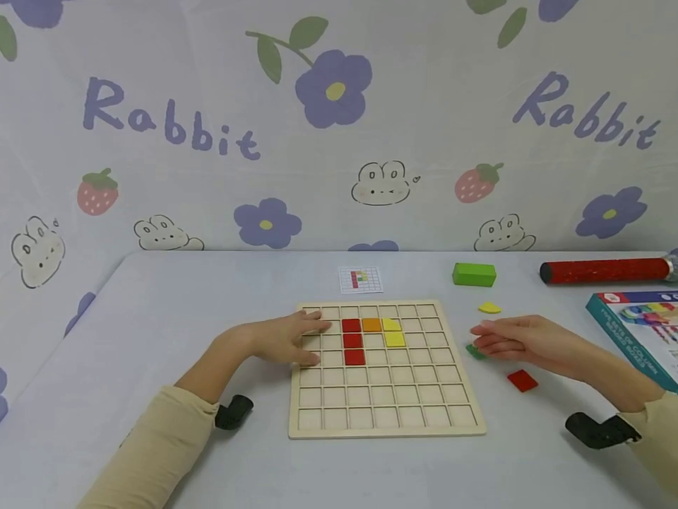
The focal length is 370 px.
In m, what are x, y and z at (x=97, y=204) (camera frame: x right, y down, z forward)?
(-0.390, -0.089, 0.584)

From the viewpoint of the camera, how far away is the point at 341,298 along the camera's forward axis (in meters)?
0.59

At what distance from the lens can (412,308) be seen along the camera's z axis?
0.57 meters

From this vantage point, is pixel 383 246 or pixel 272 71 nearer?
pixel 272 71

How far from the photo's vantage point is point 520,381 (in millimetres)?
468

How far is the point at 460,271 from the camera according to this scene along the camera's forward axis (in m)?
0.61

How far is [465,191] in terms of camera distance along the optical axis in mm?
615

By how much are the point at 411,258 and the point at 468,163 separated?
209mm

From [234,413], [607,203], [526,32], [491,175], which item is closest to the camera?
[234,413]

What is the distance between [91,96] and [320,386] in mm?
535

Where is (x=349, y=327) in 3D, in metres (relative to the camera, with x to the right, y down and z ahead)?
(0.015, 0.116, 0.533)

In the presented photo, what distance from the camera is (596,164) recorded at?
2.034ft

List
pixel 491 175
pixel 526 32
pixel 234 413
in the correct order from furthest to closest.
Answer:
1. pixel 491 175
2. pixel 526 32
3. pixel 234 413

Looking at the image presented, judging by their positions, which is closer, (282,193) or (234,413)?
(234,413)

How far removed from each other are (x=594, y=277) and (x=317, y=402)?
50.2cm

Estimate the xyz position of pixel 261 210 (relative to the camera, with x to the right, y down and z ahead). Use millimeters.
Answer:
(-135, -86, 637)

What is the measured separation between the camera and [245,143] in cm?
55.6

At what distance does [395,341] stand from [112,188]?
0.52 metres

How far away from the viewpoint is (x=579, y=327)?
1.788ft

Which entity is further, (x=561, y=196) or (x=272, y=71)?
(x=561, y=196)

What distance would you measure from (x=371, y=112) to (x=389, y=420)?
17.67 inches

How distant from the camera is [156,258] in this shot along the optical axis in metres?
0.68

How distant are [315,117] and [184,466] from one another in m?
0.49
